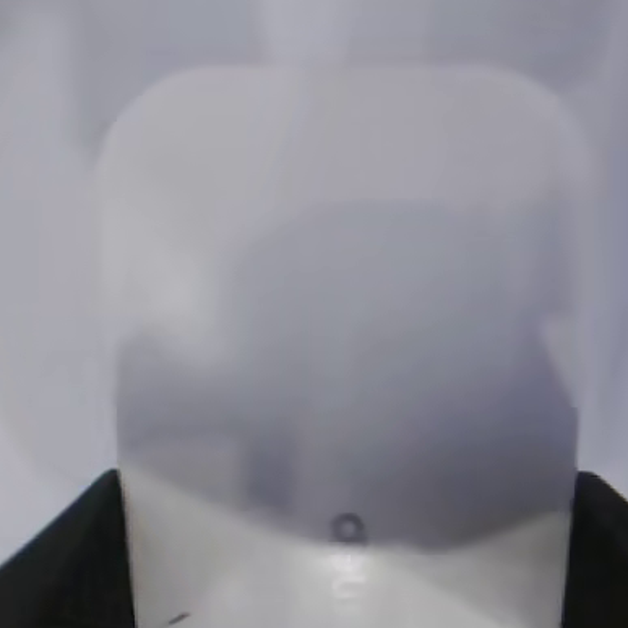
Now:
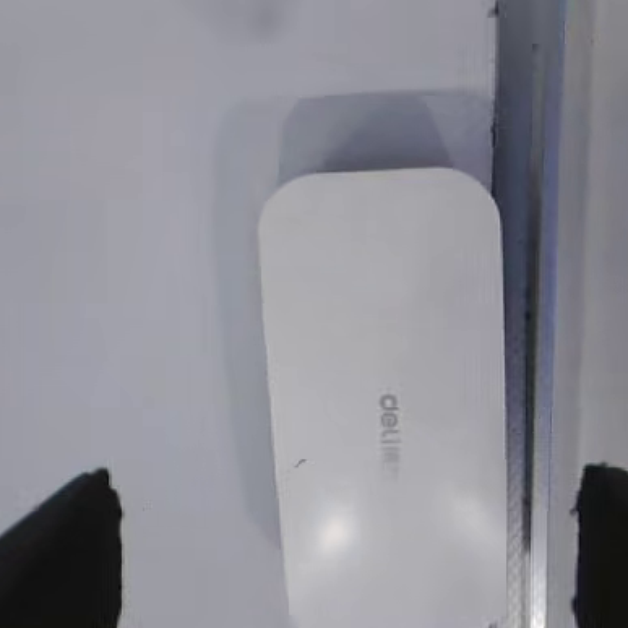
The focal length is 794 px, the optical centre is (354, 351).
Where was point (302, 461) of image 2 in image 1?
hidden
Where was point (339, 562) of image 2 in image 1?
hidden
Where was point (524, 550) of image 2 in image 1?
out of view
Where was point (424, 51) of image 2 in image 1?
out of view
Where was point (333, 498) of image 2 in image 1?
hidden
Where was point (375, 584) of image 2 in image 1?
out of view
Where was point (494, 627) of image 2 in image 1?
out of view
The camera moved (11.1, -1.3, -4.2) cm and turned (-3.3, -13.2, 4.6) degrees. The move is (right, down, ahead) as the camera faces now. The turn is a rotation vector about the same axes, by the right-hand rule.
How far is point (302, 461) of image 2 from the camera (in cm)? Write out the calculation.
In image 1: hidden, so can't triangulate
Depth ≈ 22.4 cm
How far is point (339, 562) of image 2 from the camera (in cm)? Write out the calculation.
In image 1: hidden, so can't triangulate
Depth ≈ 23.3 cm
